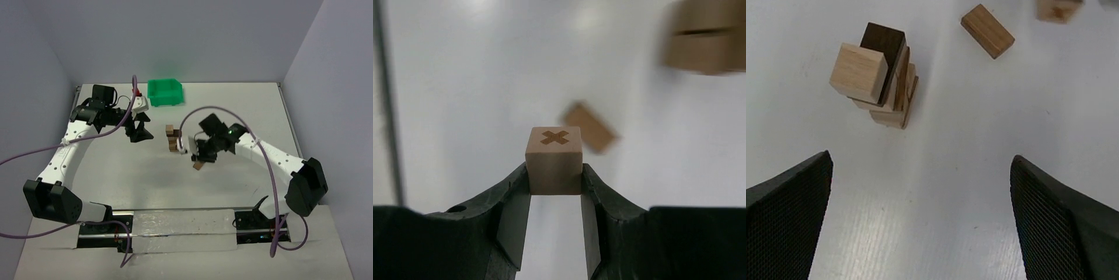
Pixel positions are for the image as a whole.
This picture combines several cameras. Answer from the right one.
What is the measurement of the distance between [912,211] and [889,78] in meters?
0.167

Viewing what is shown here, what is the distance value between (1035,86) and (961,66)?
87mm

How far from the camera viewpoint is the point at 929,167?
39.4cm

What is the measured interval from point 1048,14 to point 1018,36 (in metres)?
0.124

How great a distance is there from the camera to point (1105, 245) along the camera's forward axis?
67 mm

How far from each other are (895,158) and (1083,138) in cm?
20.7

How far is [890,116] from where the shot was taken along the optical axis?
1.120ft

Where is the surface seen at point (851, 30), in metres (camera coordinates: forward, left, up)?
(0.416, 0.094, 0.128)

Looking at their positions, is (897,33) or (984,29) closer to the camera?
(897,33)

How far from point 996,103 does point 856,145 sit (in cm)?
16.0

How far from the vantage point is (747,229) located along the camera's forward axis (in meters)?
0.086

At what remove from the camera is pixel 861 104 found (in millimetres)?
295

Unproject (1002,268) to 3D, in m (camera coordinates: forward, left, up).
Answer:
(0.379, -0.072, -0.131)

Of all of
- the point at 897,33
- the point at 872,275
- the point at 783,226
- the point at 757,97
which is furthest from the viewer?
the point at 757,97

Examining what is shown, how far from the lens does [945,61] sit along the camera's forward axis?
1.353 feet

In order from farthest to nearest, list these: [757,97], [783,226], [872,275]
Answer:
[757,97]
[872,275]
[783,226]

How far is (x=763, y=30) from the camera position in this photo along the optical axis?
0.415 m

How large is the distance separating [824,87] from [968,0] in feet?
0.648

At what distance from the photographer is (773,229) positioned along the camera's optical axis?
0.326 ft

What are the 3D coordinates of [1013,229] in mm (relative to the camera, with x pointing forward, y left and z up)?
(385, -84, -93)

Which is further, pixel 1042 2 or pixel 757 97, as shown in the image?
pixel 757 97

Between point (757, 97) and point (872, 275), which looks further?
point (757, 97)

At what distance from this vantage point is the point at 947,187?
391mm
